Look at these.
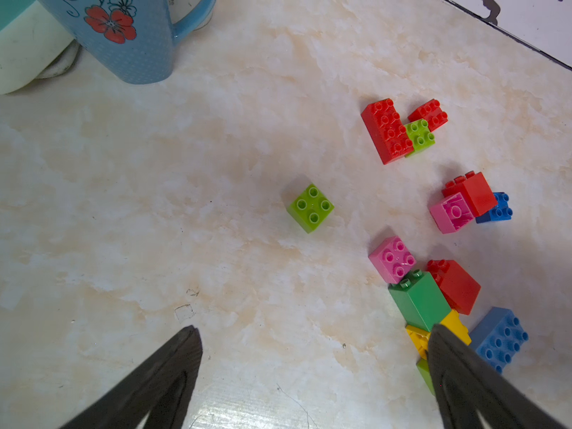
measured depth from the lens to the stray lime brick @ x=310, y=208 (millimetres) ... 221
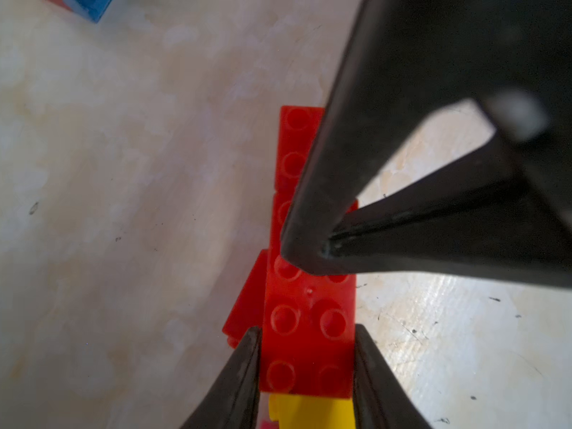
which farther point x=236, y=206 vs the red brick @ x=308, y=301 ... point x=236, y=206
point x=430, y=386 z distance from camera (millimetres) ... 128
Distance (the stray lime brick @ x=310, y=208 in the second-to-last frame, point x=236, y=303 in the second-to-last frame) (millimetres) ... 101
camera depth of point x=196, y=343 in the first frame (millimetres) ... 102
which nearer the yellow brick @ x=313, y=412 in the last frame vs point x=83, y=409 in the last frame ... yellow brick @ x=313, y=412 in the last frame
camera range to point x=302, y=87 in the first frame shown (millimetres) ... 266
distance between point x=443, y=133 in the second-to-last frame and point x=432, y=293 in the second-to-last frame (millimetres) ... 194
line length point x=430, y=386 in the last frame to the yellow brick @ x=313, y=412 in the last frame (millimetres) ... 78
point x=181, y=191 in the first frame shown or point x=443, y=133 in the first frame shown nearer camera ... point x=181, y=191 in the first frame shown
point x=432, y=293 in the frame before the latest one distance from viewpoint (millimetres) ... 212
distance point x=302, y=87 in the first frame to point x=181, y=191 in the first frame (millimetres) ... 165
